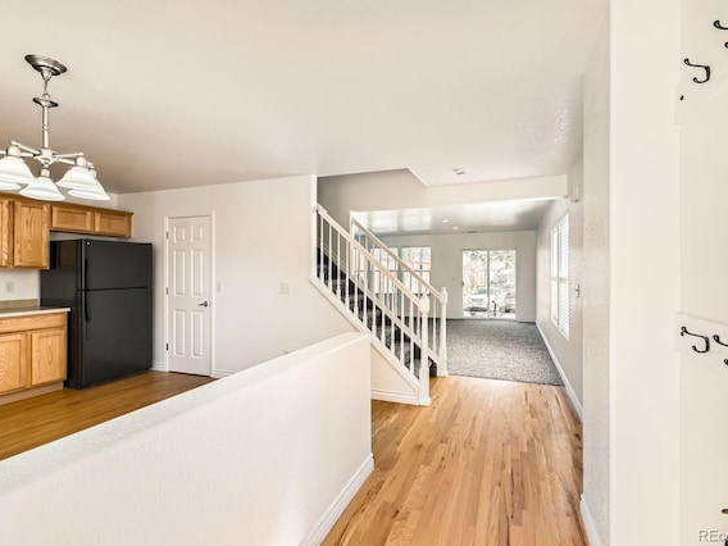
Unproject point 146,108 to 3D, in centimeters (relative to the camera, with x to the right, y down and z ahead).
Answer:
(-142, -108, 239)

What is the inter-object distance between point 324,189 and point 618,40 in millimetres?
4185

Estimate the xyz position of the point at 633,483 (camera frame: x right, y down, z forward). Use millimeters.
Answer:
(1031, 804, 1363)

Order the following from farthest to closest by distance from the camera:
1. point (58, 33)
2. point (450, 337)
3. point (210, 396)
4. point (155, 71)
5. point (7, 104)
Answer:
point (450, 337) → point (7, 104) → point (155, 71) → point (58, 33) → point (210, 396)

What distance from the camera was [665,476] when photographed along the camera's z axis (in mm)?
1323

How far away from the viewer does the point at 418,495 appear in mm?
2128

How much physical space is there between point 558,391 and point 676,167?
3225 millimetres

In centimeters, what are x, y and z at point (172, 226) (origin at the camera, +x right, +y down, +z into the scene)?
(-253, -62, 484)

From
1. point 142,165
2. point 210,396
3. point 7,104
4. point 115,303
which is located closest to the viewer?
point 210,396

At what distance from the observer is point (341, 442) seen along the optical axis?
2028mm

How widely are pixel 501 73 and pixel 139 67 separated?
1921 millimetres

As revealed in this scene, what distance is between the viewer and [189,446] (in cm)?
107

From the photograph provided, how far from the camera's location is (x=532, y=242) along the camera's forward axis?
9001 millimetres

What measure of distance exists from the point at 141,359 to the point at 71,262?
1.42 metres

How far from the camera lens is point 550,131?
272 centimetres

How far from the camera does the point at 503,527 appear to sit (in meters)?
1.85

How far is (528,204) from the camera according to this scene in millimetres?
5194

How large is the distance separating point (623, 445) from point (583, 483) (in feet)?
2.54

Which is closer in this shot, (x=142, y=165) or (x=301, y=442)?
(x=301, y=442)

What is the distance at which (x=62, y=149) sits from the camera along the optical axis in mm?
3209

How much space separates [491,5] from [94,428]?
197 cm

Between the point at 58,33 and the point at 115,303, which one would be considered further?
the point at 115,303

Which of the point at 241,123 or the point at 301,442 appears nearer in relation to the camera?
the point at 301,442
